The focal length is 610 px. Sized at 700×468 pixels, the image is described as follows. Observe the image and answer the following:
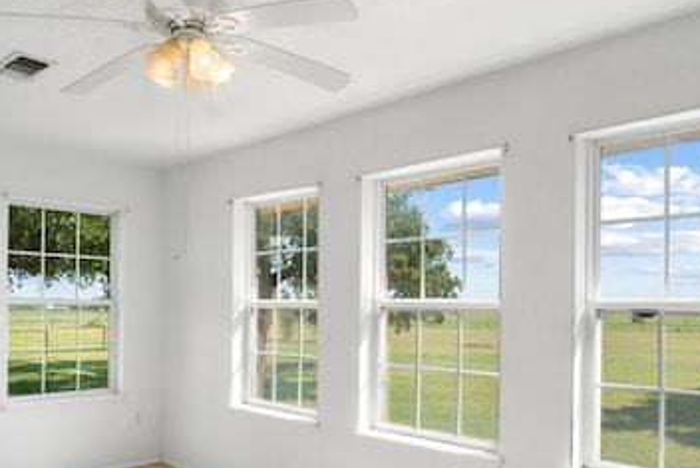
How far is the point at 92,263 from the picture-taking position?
5.08 meters

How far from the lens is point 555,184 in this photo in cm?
301

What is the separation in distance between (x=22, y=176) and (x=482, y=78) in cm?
347

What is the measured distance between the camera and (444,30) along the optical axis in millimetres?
2817

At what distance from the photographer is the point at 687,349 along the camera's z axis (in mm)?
2670

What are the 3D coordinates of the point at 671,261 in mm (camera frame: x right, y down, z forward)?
(1408, 136, 2771)

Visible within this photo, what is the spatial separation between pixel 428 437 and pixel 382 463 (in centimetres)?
33

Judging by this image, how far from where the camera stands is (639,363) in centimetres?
278

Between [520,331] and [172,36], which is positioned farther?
[520,331]

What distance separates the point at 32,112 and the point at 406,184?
2.39m

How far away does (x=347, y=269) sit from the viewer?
3.91m

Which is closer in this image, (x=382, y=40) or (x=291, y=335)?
(x=382, y=40)

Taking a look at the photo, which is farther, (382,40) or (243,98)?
(243,98)

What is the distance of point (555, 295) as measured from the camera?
2.96 meters

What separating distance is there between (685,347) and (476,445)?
1164mm

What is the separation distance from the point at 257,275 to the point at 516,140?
7.75 ft

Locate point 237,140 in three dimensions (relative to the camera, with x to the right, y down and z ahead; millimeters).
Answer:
(-842, -674, 4570)

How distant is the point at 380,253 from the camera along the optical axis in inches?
153

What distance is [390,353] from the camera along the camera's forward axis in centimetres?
377

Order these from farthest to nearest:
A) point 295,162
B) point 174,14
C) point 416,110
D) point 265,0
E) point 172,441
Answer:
point 172,441 → point 295,162 → point 416,110 → point 265,0 → point 174,14

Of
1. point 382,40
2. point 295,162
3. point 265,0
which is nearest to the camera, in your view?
point 265,0

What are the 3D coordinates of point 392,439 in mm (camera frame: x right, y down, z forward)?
(253, 1234, 3547)

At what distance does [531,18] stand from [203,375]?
3598 millimetres
